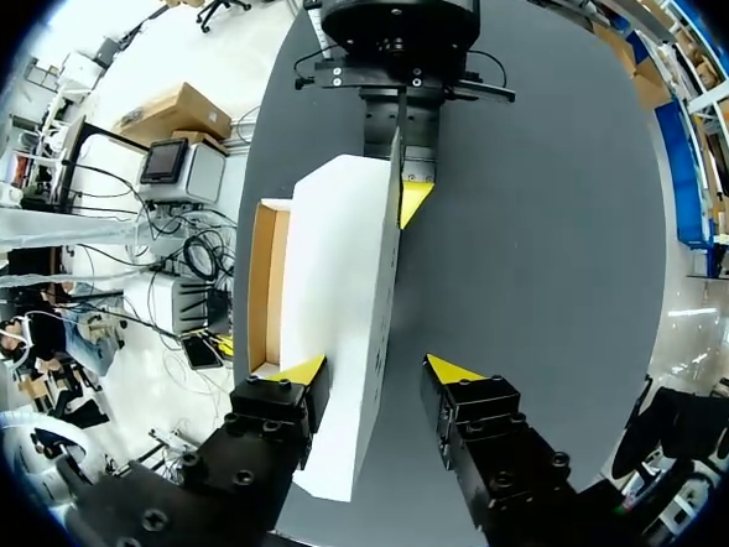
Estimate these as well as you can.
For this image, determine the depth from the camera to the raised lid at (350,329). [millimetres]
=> 128
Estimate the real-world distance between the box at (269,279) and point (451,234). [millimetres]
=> 213
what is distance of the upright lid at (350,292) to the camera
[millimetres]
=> 126
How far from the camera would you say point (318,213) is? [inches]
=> 5.0
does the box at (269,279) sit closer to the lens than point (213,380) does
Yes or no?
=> Yes.
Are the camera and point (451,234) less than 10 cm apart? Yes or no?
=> No.
